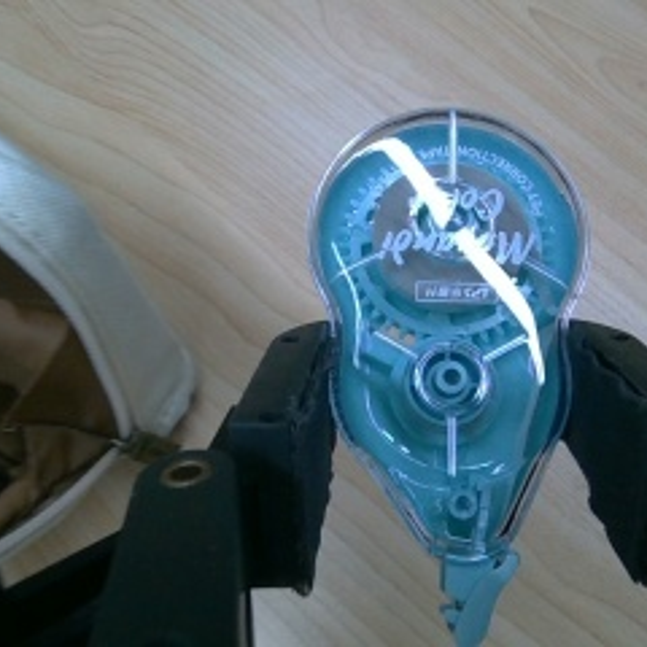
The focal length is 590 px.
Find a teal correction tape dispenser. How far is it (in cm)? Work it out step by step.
Position in the image: (451, 235)
Opposite edges: (332, 377), (567, 377)
Span in the image = 567 - 332 = 235 px
True span ≈ 3.6 cm
Depth = focal length · true span / span in the image = 590 · 3.6 / 235 = 9.0 cm
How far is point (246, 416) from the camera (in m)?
0.07
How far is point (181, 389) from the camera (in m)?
0.19
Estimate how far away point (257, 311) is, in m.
0.21
